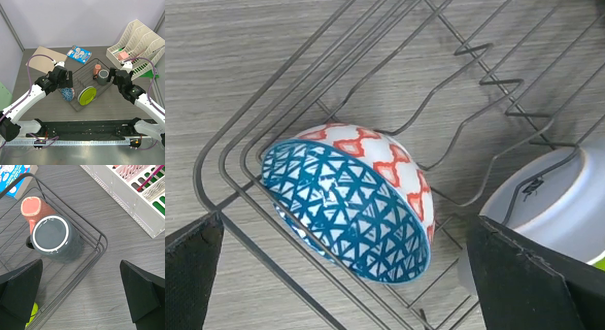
[request] Within 2 in, is the end effector aimed at the blue bowl at (357,200)?
[reply] Nope.
[request] Give the along-axis distance from the fingertip plane to the blue bowl at (357,200). I need it in inches. Roughly is fine.
[reply] 4
